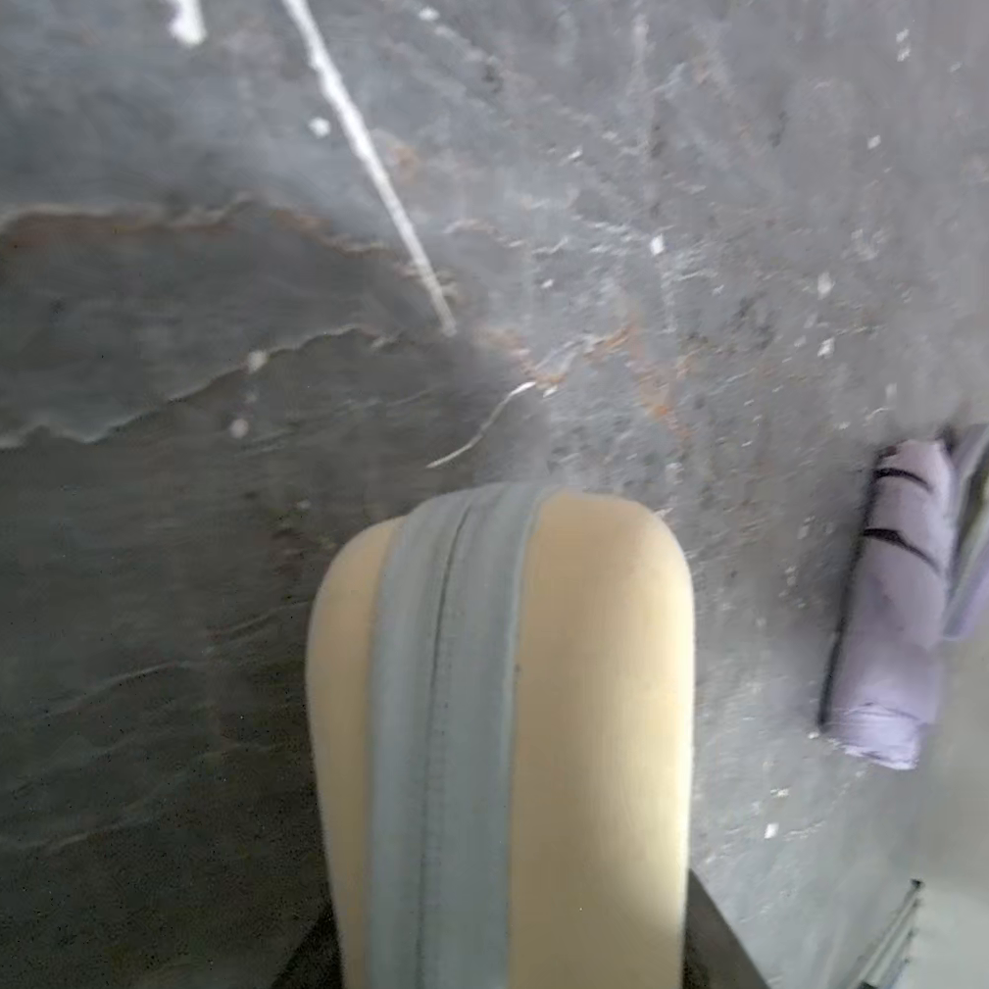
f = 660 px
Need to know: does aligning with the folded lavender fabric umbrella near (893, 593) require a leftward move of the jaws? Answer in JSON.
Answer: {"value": false}
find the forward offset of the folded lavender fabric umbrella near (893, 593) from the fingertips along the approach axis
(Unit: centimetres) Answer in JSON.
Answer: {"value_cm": 22.6}
